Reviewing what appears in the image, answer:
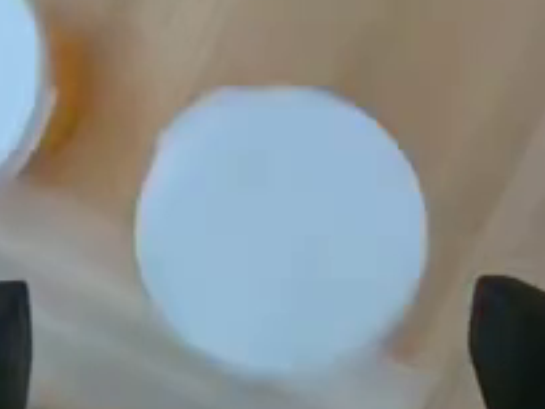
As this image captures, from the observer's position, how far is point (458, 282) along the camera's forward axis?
1.163 ft

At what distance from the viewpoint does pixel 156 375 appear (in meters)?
0.200

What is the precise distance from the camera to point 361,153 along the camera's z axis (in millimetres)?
116

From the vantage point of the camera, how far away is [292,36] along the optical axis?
194 millimetres

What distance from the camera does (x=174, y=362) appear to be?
200mm

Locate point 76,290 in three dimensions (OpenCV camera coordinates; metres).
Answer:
(-0.046, 0.020, 0.197)

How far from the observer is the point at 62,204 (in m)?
0.195

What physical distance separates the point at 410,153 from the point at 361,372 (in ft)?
0.167

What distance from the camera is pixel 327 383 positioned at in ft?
0.663

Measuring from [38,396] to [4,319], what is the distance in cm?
11.6

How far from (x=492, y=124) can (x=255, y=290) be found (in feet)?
0.334

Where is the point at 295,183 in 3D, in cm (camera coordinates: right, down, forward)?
(0.3, -0.3, 11.5)

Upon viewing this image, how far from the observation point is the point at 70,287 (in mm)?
197

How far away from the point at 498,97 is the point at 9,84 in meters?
0.114

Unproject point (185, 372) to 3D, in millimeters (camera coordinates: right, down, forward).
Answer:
(-20, 39, 200)

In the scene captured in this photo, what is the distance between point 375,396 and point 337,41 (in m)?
0.081

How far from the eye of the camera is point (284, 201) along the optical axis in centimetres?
11.5
